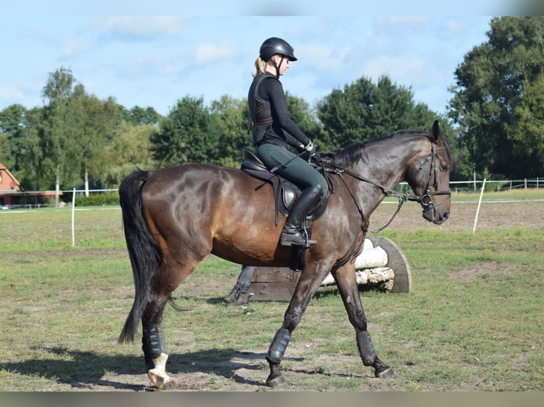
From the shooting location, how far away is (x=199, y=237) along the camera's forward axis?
612 centimetres

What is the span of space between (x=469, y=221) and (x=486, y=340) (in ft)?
59.4

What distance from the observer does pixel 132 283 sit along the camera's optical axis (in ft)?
42.2

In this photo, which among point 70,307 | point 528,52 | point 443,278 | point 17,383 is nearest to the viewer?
point 17,383

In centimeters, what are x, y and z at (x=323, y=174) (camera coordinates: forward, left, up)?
(654, -59, 33)

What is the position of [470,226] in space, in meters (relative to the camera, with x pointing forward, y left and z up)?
(23.15, -7.99, -0.92)

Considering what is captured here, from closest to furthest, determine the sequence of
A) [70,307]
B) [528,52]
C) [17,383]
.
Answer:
[17,383] → [70,307] → [528,52]

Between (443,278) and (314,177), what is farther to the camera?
(443,278)

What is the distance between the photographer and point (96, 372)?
6.60 m

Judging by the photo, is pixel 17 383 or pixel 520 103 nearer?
pixel 17 383

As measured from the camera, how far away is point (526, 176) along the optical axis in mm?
60927

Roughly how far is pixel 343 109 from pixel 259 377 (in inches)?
2347

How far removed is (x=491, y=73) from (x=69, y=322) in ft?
200

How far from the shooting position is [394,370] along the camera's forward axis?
6504mm

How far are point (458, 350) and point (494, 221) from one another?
729 inches

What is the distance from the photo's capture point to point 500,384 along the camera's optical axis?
19.3ft

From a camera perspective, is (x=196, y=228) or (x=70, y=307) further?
(x=70, y=307)

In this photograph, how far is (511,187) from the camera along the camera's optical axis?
163 ft

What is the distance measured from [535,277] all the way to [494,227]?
10585 millimetres

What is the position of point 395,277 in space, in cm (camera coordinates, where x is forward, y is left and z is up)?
(1116, -240, -143)

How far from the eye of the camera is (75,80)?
245ft

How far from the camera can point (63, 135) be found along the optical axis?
69.8m

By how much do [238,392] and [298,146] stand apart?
2.68 m
